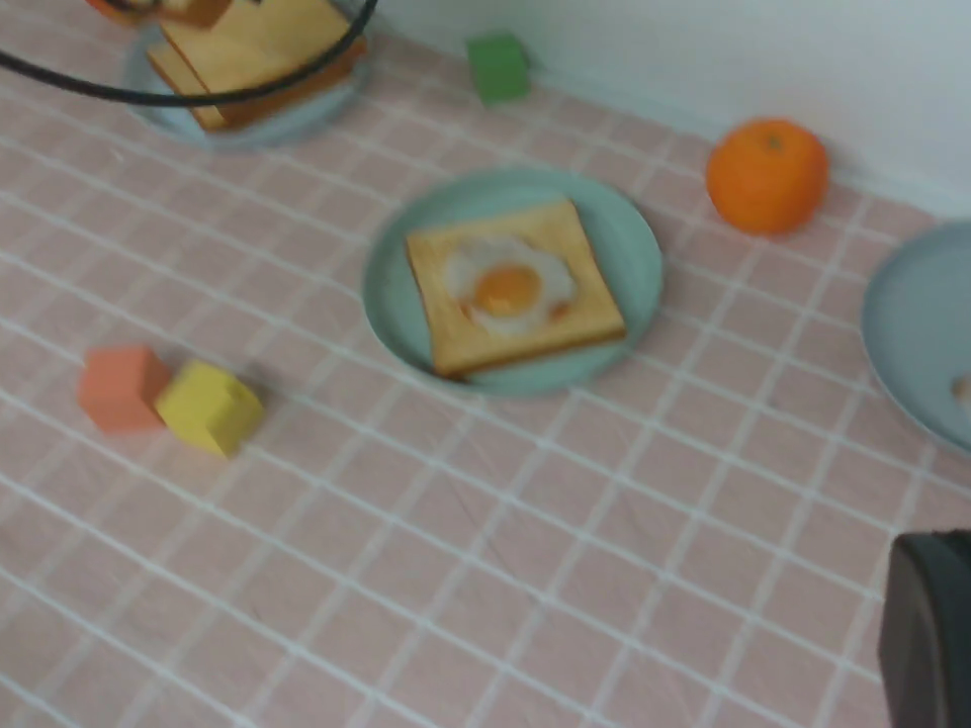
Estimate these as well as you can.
the green plate at pixel (492, 193) broader than 400 millimeters
(Y/N)
=> N.
How far back from the lens is the green plate at pixel (492, 193) (millimetres)? Number only.
=> 635
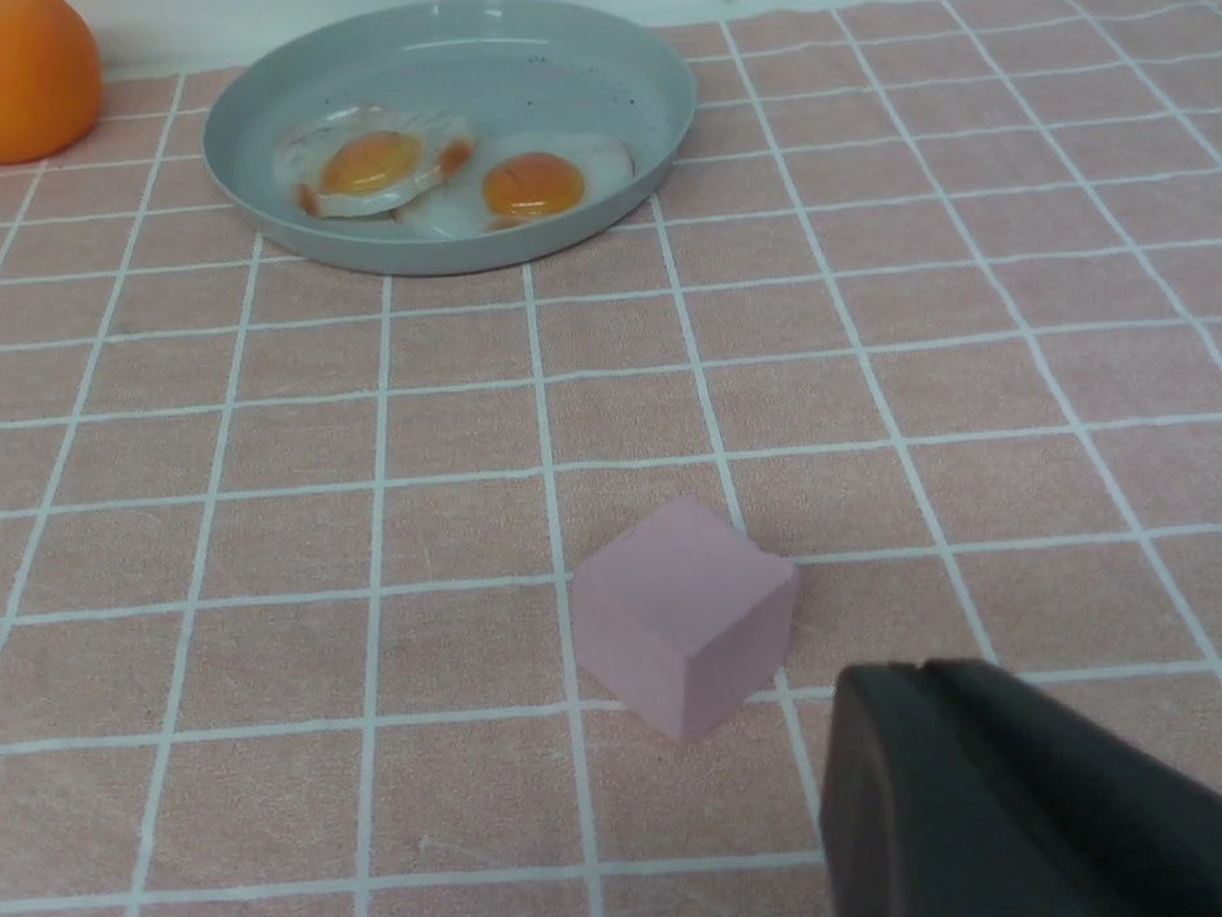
the pink cube at pixel (685, 593) broader than 30 millimeters
(Y/N)
=> Y.
How far back from the lens is the pink cube at pixel (685, 593) (millimetres)? Number only.
=> 250
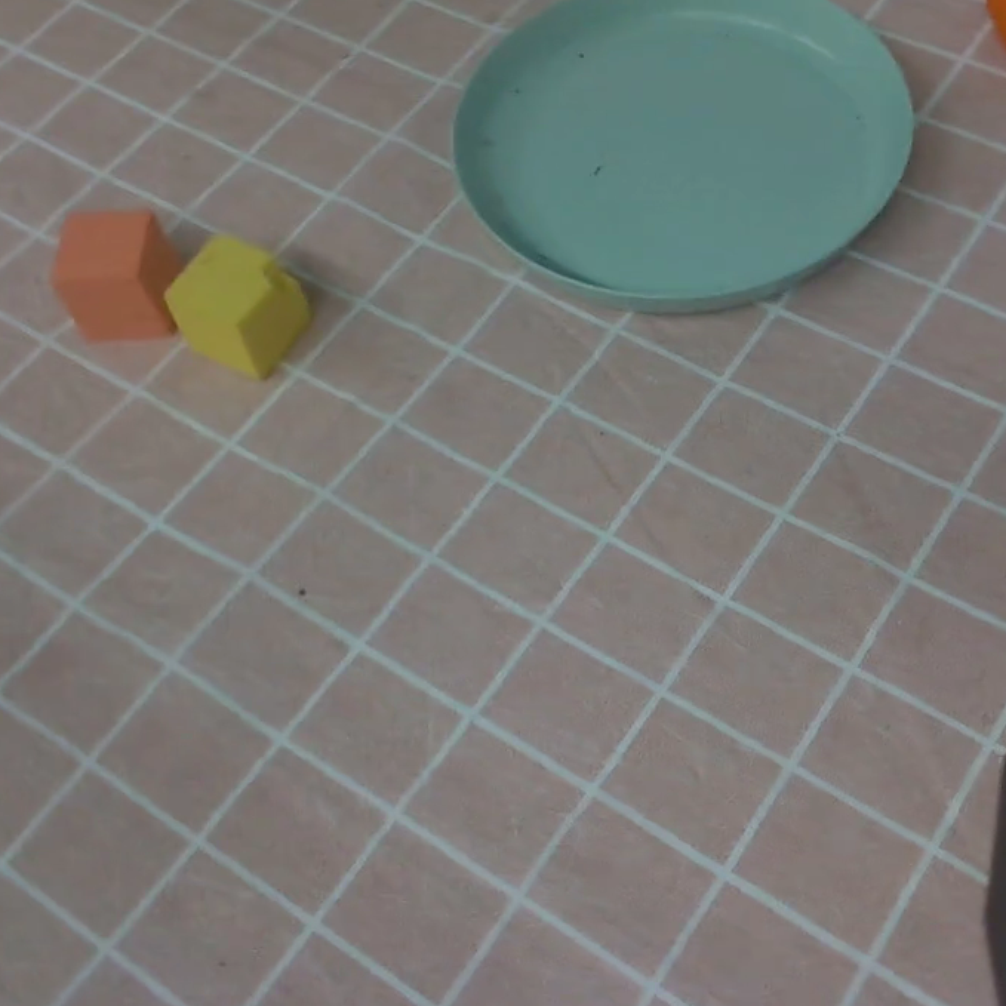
the orange block at pixel (116, 261) broader than 59 millimeters
(Y/N)
=> N.
How far back from the lens is the green plate at pixel (683, 116) (millimetres)? Number only.
=> 583
